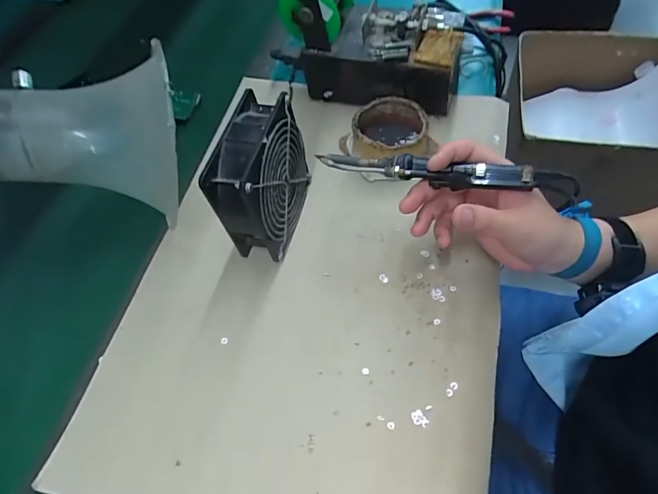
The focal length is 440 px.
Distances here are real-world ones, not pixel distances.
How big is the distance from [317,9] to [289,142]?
0.557ft

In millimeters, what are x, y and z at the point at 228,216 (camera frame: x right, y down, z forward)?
(-89, -27, 403)

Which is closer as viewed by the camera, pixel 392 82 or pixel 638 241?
pixel 638 241

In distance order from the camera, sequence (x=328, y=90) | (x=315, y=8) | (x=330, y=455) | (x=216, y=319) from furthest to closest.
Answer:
(x=328, y=90) > (x=315, y=8) > (x=216, y=319) > (x=330, y=455)

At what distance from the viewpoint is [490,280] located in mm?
412

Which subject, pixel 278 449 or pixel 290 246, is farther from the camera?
pixel 290 246

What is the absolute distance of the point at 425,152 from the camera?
490mm

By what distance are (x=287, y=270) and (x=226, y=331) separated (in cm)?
8.0

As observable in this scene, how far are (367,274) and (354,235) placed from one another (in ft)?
0.163

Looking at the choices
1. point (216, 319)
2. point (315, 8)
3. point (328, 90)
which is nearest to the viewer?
point (216, 319)

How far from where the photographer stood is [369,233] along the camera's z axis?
1.494 ft

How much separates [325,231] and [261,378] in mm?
161

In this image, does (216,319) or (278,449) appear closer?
(278,449)

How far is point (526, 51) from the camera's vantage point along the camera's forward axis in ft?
3.741

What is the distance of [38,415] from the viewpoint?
1.478 ft

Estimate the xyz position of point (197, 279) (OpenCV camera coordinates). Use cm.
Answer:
(-13.7, 3.4, 47.3)

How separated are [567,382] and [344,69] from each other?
441mm

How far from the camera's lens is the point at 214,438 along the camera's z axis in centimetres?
37.4

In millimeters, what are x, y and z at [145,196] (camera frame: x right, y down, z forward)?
(-175, -48, 439)

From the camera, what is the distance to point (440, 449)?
33.3 centimetres

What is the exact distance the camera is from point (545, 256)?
0.369 metres

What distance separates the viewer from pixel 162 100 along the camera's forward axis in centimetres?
37.7

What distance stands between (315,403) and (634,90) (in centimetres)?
122.4
